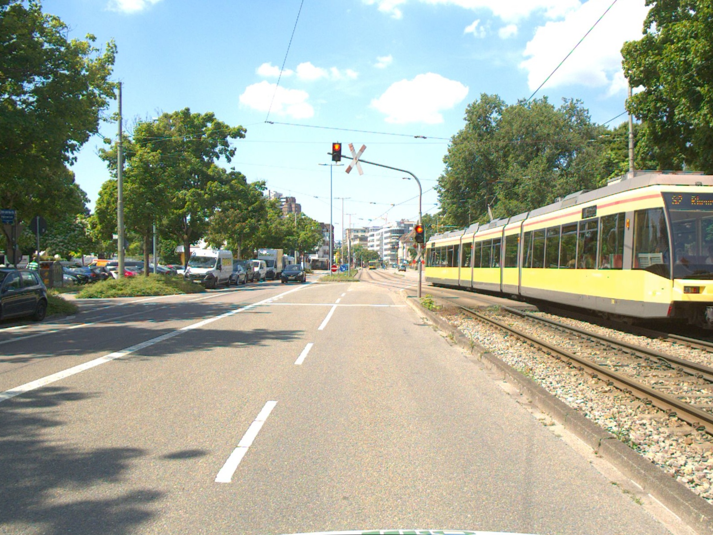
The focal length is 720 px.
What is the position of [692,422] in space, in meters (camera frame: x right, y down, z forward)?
(3.42, 1.50, 7.22)

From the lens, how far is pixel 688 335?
16.3m

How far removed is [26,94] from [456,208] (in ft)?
178

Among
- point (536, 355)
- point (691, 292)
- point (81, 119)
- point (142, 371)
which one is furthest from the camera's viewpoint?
point (81, 119)

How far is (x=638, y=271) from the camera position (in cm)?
1560

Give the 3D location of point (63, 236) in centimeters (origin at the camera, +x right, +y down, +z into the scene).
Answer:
(-3092, -315, 7713)

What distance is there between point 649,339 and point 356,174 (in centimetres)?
1765

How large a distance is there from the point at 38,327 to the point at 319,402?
1339cm

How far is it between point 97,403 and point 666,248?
13321mm

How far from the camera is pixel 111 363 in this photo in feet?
36.1

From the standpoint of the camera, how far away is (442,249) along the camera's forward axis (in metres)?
45.1

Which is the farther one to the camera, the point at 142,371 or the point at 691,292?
the point at 691,292

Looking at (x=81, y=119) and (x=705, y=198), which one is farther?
(x=81, y=119)

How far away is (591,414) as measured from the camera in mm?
7432

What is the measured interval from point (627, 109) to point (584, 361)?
20308 millimetres

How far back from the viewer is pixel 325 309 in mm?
24772

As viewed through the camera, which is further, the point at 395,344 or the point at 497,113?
the point at 497,113

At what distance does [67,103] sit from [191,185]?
102ft

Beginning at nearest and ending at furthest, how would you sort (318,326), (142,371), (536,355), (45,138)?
(142,371)
(536,355)
(318,326)
(45,138)

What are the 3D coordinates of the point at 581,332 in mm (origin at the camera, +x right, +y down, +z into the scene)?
(5036, 1392, 15949)

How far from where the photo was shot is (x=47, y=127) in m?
22.5

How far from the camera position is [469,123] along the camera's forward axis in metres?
75.5

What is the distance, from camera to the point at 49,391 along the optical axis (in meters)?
8.53
